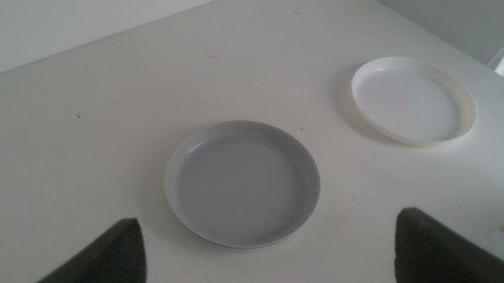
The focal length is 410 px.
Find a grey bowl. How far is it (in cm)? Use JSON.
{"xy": [241, 183], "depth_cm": 50.0}
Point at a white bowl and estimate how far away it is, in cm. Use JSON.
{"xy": [413, 100], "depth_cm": 63.7}
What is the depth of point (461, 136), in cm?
57.2
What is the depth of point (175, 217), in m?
0.468
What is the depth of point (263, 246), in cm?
43.4
